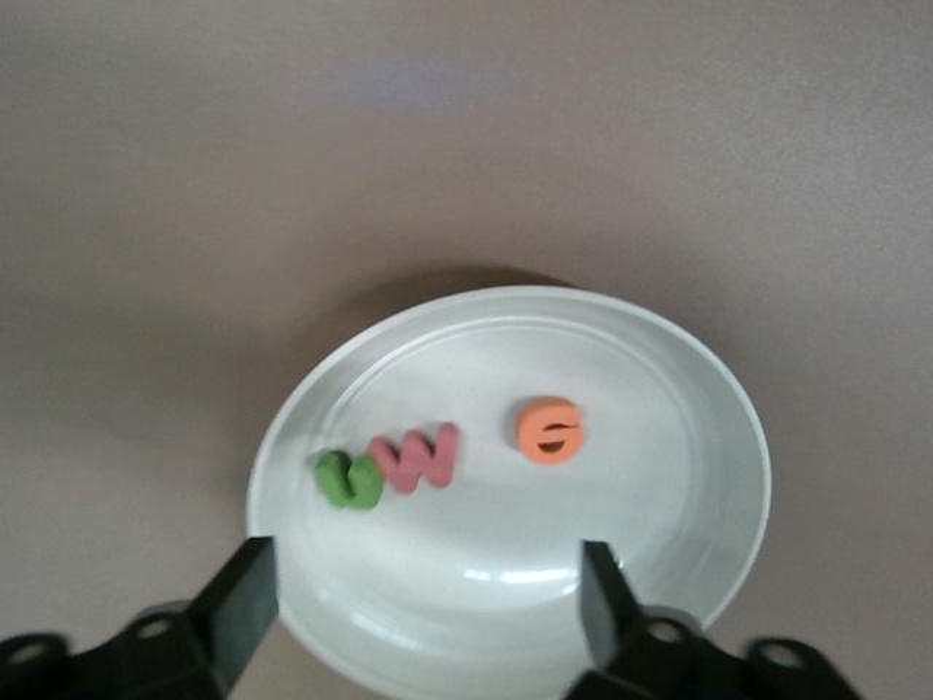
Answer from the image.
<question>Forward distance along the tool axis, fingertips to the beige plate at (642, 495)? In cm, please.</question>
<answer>7.2 centimetres</answer>
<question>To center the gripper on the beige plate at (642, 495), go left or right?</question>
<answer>right</answer>
